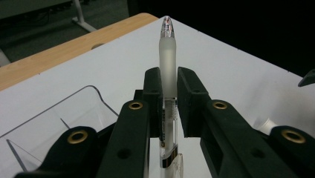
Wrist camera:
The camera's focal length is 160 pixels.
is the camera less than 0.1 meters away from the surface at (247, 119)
No

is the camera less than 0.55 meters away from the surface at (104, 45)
Yes

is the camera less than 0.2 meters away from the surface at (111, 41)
No

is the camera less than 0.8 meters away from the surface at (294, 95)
Yes

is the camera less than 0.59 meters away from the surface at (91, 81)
Yes

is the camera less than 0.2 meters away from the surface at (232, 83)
No

